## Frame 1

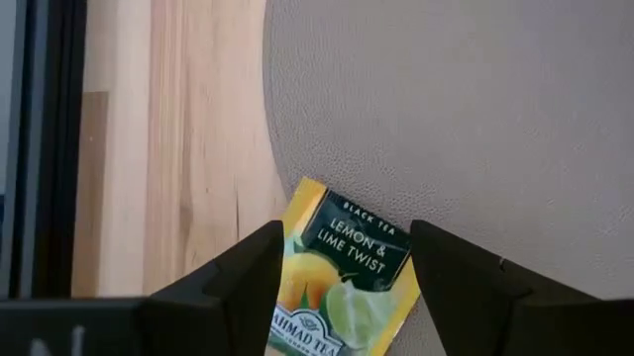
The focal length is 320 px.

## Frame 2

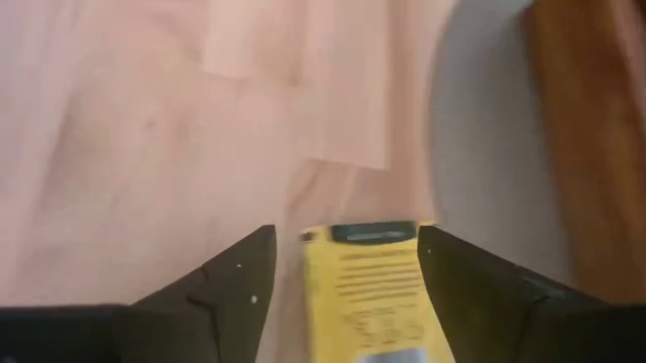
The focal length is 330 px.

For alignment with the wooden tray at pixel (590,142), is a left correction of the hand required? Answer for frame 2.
No
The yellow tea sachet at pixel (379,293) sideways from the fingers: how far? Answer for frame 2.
Right 1.5cm
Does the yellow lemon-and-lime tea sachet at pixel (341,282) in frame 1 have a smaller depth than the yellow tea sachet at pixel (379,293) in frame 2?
Yes
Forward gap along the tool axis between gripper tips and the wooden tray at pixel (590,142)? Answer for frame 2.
6.4cm
